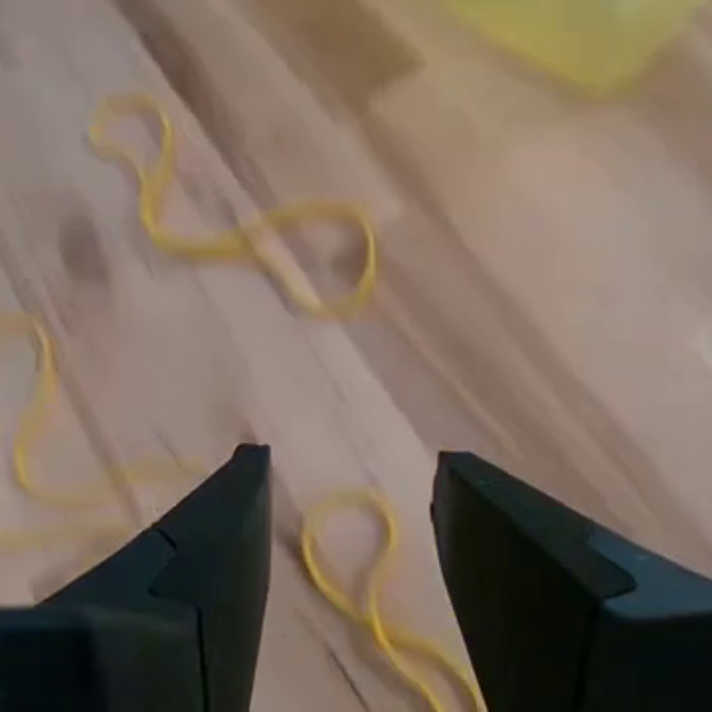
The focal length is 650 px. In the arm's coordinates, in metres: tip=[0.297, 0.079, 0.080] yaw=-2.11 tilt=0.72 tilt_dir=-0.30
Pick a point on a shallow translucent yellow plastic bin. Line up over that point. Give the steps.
Shallow translucent yellow plastic bin: at (592, 40)
Going straight down, the gripper lands at: (397, 517)
Offset right in the image ≈ 0.080 m
Offset up in the image ≈ 0.172 m
Image right, in the arm's axes = (cos(yaw), sin(yaw)) = (cos(-2.11), sin(-2.11)) = (-0.513, -0.858)
Image up, in the arm's axes = (-sin(yaw), cos(yaw)) = (0.858, -0.513)
Move = offset right · image right + offset up · image up = 0.080 · (-0.513, -0.858) + 0.172 · (0.858, -0.513) = (0.107, -0.157) m
Goal = tip + move = (0.297, 0.079) + (0.107, -0.157) = (0.404, -0.078) m
Distance to move = √(0.107² + (-0.157)²) = 0.190 m
Already lined up (within 0.02 m)? 0.190 ≥ 0.02, so no
